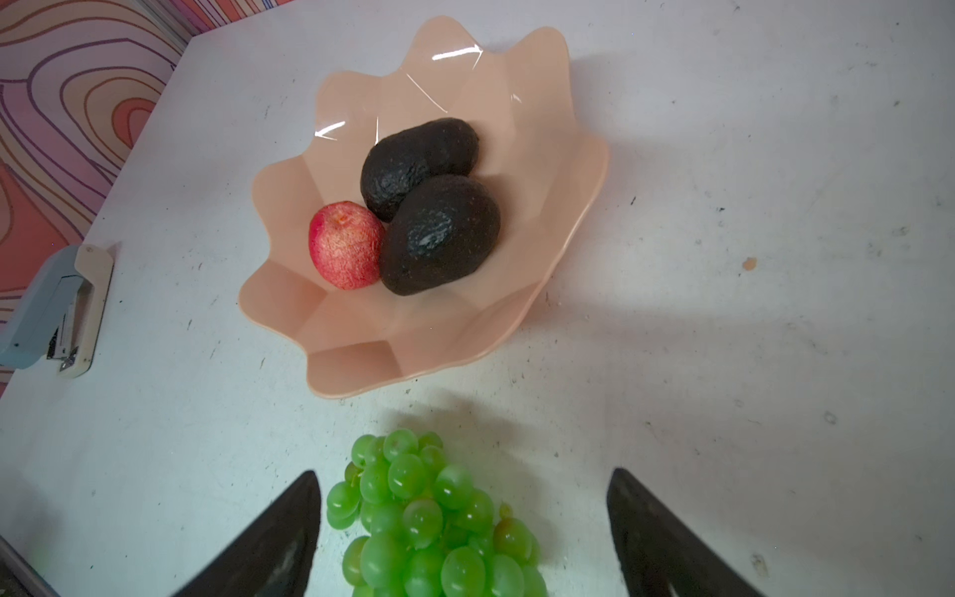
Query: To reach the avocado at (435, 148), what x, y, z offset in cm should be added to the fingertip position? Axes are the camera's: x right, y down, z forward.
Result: (-1.6, -14.6, 13.7)
